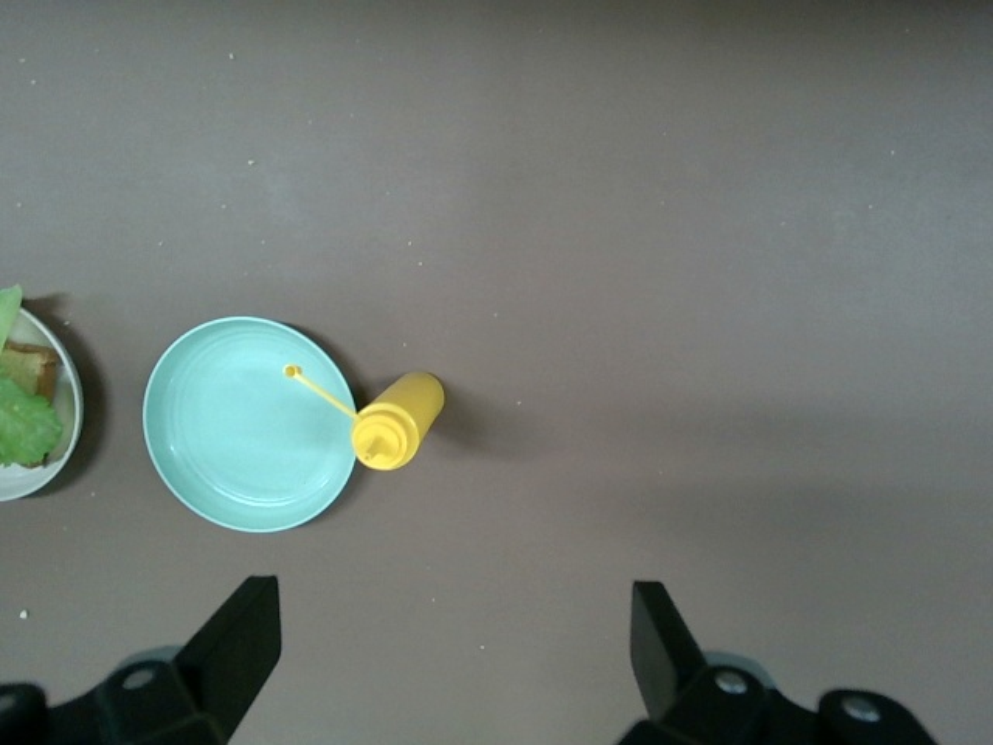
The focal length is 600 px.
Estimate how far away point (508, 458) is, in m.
0.552
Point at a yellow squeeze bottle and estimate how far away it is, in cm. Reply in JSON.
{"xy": [391, 427], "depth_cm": 40.0}
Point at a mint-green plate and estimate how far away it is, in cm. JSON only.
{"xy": [245, 446], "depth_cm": 55.9}
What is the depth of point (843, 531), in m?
0.544
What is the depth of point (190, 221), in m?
0.535
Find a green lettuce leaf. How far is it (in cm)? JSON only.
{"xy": [28, 419], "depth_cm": 53.2}
